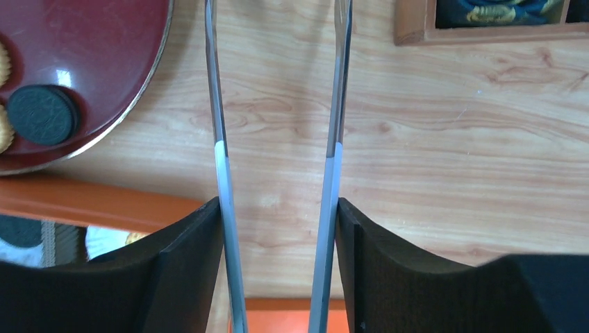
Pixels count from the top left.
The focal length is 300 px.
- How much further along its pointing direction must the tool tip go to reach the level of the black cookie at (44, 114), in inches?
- 3.5 in.
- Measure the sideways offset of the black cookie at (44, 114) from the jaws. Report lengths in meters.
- 0.178 m to the left.
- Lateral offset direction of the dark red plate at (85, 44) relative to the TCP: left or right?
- Left.
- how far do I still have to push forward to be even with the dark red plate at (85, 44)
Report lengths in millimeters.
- 127 mm.
